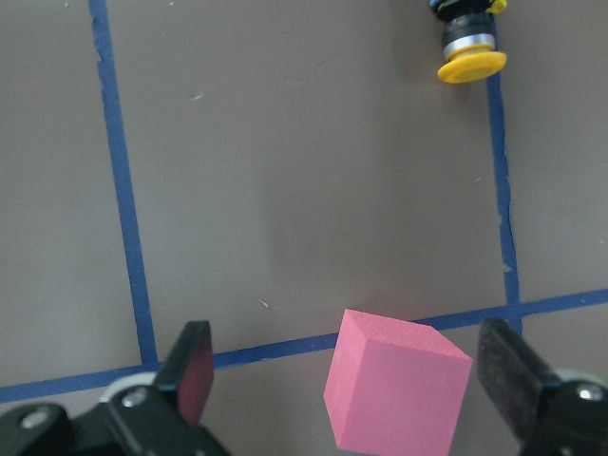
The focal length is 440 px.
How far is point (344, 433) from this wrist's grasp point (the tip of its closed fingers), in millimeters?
92

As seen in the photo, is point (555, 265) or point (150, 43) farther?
point (555, 265)

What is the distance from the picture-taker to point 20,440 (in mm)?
87

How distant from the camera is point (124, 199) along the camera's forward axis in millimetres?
268

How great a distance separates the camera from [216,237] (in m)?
0.274

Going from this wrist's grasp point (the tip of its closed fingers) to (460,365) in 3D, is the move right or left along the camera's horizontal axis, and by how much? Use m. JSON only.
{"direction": "right", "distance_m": 0.065}

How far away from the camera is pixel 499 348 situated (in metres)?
0.128

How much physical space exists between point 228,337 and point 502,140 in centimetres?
21.6

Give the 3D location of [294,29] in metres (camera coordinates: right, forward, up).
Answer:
(-0.010, 0.273, 0.121)

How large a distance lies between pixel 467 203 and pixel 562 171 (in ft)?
0.225

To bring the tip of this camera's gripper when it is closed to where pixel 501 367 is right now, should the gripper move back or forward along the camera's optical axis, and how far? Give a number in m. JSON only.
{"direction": "back", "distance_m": 0.032}

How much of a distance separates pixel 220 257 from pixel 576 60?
0.867 feet

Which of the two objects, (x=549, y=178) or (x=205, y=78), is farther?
(x=549, y=178)

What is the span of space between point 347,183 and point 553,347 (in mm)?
178

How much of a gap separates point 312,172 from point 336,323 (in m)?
0.097

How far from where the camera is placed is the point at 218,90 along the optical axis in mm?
270

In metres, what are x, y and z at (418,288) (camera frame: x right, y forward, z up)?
(0.069, 0.288, -0.040)

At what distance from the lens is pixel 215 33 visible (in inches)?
10.56

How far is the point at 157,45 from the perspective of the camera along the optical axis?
265 mm

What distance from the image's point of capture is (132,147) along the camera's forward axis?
0.267m

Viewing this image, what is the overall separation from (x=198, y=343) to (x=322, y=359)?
167 mm

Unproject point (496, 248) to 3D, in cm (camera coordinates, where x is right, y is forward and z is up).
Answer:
(12.1, 29.1, -1.4)

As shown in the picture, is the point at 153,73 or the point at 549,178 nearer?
the point at 153,73

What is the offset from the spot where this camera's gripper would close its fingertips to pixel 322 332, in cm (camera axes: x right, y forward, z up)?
(-0.5, 12.4, -2.8)

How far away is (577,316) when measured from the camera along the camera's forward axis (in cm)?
29.9
